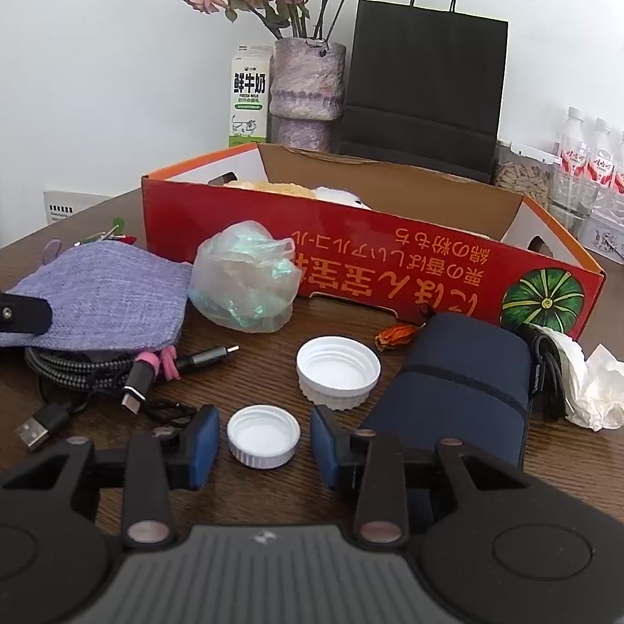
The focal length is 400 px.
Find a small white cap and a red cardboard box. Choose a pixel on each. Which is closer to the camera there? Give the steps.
Small white cap: at (264, 436), depth ~ 15.6 cm
Red cardboard box: at (441, 242), depth ~ 21.4 cm
Compare the depths: 15.6 < 21.4
Closer to the camera: small white cap
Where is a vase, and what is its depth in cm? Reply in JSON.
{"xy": [308, 90], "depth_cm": 57.9}
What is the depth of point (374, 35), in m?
0.502
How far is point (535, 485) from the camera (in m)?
0.061
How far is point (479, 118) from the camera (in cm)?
48.8
